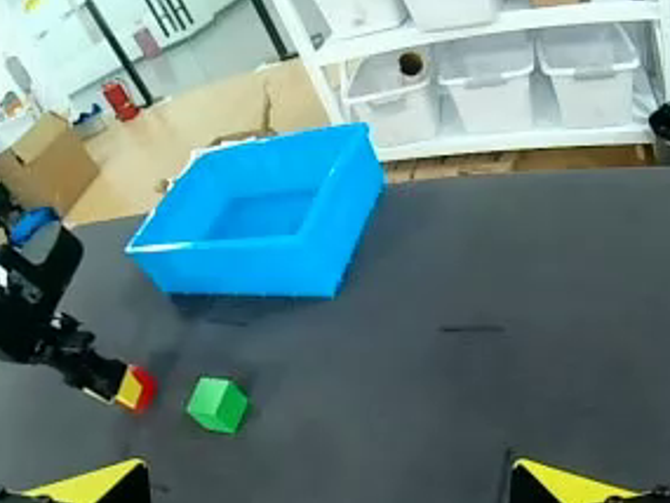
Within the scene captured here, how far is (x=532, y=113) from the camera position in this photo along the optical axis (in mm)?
1446

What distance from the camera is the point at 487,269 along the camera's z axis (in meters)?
0.371

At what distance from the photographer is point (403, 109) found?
5.159 ft

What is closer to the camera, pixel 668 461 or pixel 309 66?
pixel 668 461

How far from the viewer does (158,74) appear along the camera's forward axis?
12.770 feet

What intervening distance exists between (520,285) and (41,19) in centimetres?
503.7

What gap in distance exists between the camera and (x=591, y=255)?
338 mm

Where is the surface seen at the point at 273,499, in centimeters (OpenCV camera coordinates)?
(-4.1, 16.2, 29.6)

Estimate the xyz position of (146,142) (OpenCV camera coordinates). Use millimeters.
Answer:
(-1293, -771, 3215)

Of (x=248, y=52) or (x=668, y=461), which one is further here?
(x=248, y=52)

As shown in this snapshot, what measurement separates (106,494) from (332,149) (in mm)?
445

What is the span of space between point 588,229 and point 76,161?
3.475 meters

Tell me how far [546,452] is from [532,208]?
220 mm

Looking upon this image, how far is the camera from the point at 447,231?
1.380ft

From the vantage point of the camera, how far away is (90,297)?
1.948 ft

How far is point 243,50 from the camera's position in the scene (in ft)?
11.667

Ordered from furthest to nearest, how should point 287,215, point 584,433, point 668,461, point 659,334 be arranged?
point 287,215, point 659,334, point 584,433, point 668,461

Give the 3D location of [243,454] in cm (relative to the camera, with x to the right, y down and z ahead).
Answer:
(-6.7, 14.5, 33.2)

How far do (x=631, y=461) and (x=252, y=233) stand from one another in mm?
428

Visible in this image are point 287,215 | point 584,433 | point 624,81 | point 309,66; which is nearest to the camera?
point 584,433

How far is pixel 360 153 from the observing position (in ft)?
1.494

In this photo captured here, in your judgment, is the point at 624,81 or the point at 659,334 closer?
the point at 659,334

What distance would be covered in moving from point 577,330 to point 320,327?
19.8cm
